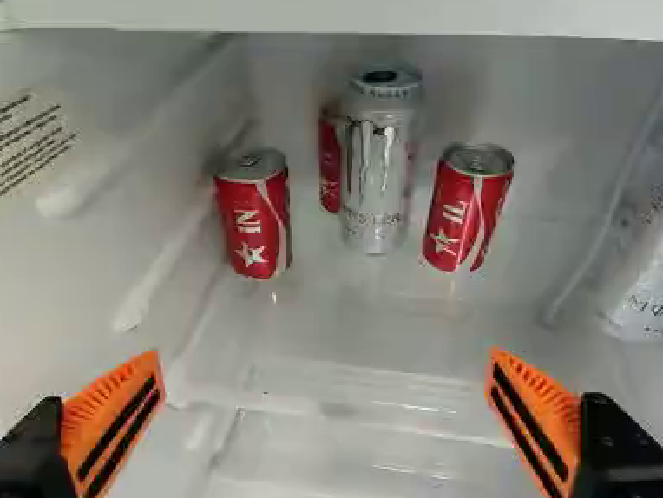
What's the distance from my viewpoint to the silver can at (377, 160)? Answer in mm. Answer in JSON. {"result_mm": 328}
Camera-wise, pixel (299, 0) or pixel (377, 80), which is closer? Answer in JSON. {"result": "pixel (299, 0)"}
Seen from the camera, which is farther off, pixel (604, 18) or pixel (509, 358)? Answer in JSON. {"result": "pixel (509, 358)"}
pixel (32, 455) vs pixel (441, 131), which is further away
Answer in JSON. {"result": "pixel (441, 131)"}
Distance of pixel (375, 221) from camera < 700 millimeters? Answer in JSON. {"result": true}
